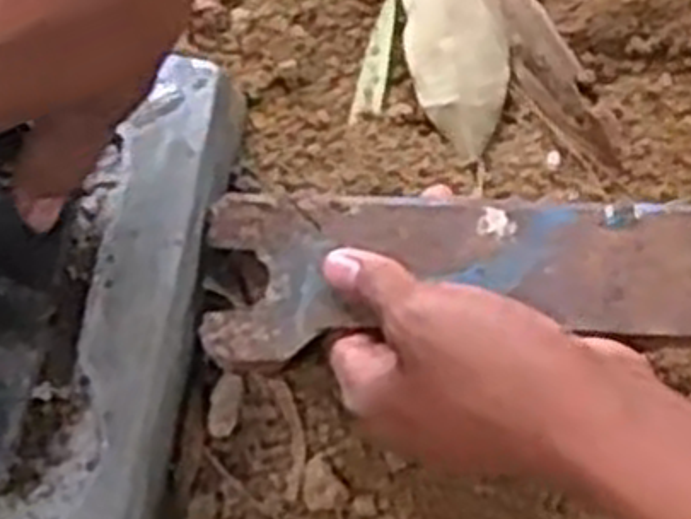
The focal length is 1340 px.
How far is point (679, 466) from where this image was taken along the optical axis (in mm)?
407

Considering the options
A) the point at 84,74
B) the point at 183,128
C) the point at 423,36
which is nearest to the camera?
the point at 84,74

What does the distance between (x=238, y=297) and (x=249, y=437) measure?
5.7cm

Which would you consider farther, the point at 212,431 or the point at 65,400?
the point at 212,431

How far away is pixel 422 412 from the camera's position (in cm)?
47.0

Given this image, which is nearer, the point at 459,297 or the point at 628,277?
the point at 459,297

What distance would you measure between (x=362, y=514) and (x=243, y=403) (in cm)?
6.6

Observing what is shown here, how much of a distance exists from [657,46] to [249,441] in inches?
9.20

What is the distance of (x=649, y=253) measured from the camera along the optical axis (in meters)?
0.514

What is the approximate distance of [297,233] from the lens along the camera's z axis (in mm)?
523

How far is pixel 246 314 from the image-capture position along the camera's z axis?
0.527 meters

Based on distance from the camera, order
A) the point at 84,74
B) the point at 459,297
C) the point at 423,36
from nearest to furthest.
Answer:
1. the point at 84,74
2. the point at 459,297
3. the point at 423,36

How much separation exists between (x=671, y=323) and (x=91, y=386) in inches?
8.63

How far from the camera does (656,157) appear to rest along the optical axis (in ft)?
1.784

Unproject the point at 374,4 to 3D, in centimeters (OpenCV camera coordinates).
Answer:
(1.3, -11.0, 58.0)

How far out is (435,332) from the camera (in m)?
0.457

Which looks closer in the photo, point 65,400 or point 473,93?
point 65,400

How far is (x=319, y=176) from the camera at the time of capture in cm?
56.1

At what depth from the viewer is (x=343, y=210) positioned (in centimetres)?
52.5

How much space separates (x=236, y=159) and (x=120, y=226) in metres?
0.073

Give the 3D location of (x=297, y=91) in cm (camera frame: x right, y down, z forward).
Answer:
(-2.0, -7.1, 57.4)

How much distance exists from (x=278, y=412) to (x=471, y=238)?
0.106 metres

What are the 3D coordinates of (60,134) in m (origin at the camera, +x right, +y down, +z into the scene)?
(-0.089, -0.039, 0.432)
